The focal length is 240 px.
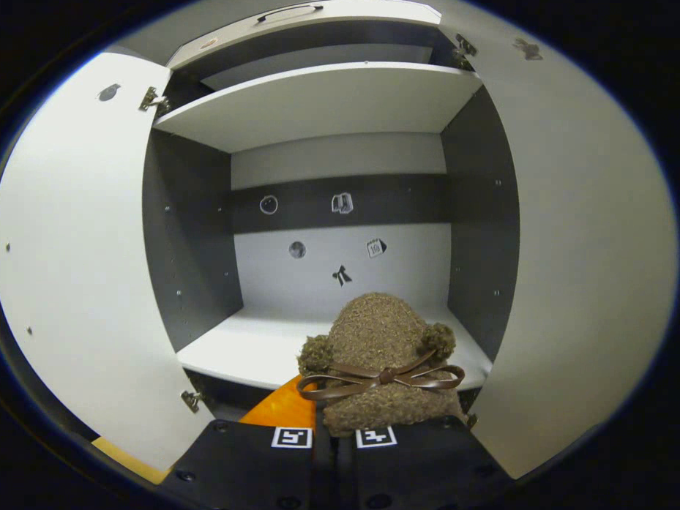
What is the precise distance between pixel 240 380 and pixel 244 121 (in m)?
0.479

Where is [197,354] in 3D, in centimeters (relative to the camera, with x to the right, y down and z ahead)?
(-23.6, 18.7, 29.9)

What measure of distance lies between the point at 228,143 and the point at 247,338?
1.514 feet

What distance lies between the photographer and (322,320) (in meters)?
0.456

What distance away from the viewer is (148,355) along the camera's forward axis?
223 millimetres

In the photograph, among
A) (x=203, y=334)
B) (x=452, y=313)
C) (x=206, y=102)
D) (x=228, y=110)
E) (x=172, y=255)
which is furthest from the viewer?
(x=452, y=313)

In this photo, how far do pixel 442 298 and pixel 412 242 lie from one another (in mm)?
160

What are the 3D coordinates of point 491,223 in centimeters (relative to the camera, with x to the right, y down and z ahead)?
(21.1, -5.1, 27.2)

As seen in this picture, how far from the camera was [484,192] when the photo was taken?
283 mm

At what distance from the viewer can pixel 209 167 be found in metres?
0.411

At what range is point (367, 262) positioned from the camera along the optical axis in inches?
19.06

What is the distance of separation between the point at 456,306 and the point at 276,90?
531 mm

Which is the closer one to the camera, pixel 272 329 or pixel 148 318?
pixel 148 318

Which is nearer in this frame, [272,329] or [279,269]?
[272,329]

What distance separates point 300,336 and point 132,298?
0.291 metres

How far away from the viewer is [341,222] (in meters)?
0.478

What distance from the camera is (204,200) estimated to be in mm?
404

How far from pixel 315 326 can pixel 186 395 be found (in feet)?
0.973

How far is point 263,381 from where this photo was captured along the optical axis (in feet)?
0.834

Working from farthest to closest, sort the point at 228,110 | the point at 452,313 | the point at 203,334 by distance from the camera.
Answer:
the point at 452,313, the point at 203,334, the point at 228,110

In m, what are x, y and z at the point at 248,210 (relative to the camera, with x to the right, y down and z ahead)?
(-0.210, -0.118, 0.499)

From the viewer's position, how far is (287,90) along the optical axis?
0.249 meters

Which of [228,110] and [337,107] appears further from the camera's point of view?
[337,107]
